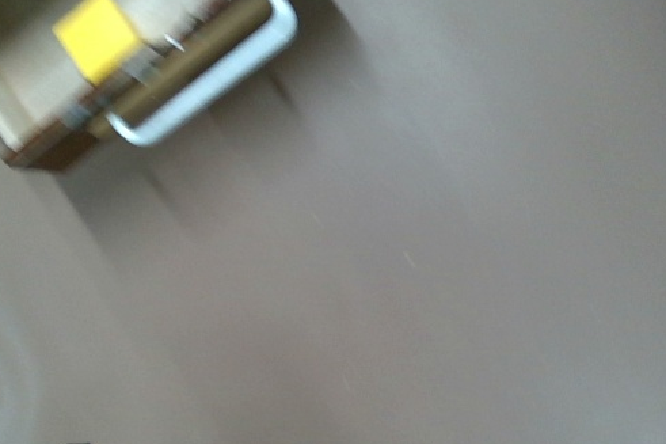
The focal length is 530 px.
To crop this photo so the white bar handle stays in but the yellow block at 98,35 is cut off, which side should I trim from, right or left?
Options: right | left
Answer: left
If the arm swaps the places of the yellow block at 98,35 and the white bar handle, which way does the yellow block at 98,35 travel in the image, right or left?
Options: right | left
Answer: right
